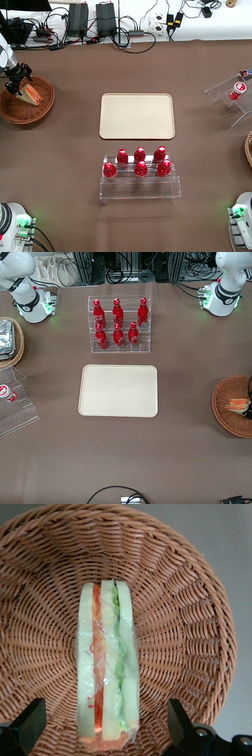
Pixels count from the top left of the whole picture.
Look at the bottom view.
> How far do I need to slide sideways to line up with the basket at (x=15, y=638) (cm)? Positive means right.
-11.7
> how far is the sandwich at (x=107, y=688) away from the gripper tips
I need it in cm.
1.6
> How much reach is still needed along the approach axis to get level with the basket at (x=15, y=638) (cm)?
9.2
